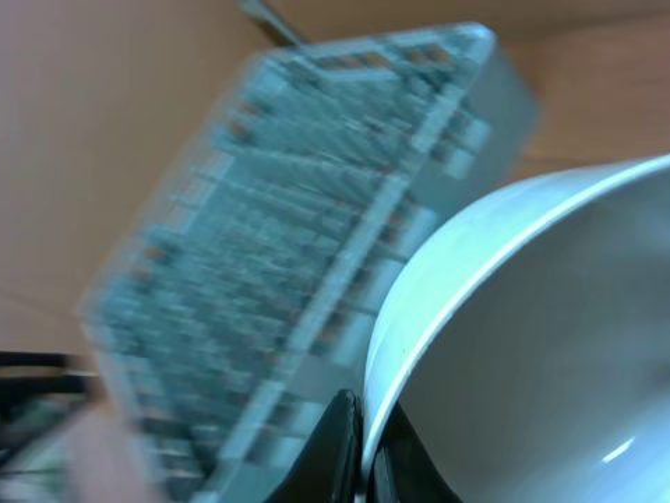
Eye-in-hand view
how far away is the spot at pixel column 344, row 470 from the camera in this shot
(A) 3.0 cm (B) 6.4 cm (C) 1.4 cm
Answer: B
How far is it from the spot at pixel column 81, row 176 over to the spot at pixel column 298, row 211?
(A) 35.5 cm (B) 61.6 cm
Answer: A
Tell me which of the spot at pixel column 328, row 268 and the spot at pixel column 210, row 67 is more distant from the lens.
(A) the spot at pixel column 210, row 67 (B) the spot at pixel column 328, row 268
Answer: A
Could you estimate how far the spot at pixel column 663, row 35 is from the camera?
(A) 76.4 cm (B) 37.6 cm (C) 53.6 cm (D) 109.0 cm
Answer: B
For this image, determine the depth of the spot at pixel column 655, row 301.
(A) 13.3 cm (B) 4.1 cm (C) 7.4 cm (D) 2.2 cm
Answer: A
